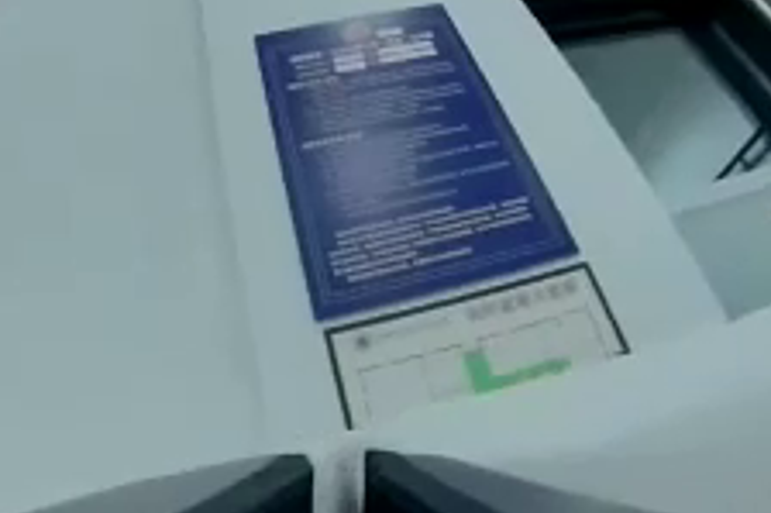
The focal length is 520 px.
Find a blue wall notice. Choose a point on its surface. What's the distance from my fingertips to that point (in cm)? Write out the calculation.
Where the fingertips would meet: pixel (380, 437), depth ≈ 11.0 cm
Blue wall notice: pixel (407, 177), depth ≈ 61.3 cm
Forward = object depth - fingertip depth = 61.3 - 11.0 = 50.3 cm
Right of the fingertips ≈ 6.7 cm
Down from the fingertips ≈ -7.8 cm
Distance = sqrt(forward^2 + right^2 + down^2) = sqrt(50.3^2 + 6.7^2 + (-7.8)^2) = 51.3 cm
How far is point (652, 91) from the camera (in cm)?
128.3
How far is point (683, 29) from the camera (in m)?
1.421
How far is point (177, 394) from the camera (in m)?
0.493
